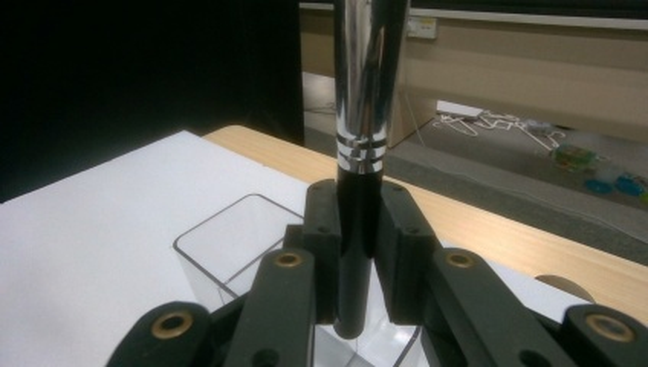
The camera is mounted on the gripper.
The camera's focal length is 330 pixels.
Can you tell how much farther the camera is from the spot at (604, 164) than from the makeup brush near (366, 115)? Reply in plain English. The extra depth of the spot at (604, 164) over the makeup brush near (366, 115) is 153.5 cm.
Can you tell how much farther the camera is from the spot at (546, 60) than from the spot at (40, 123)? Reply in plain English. The extra depth of the spot at (546, 60) over the spot at (40, 123) is 46.9 cm.
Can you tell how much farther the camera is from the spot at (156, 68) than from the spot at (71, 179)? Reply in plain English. The extra depth of the spot at (156, 68) over the spot at (71, 179) is 50.4 cm.
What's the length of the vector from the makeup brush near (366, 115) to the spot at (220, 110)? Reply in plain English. The makeup brush near (366, 115) and the spot at (220, 110) are 118.9 cm apart.
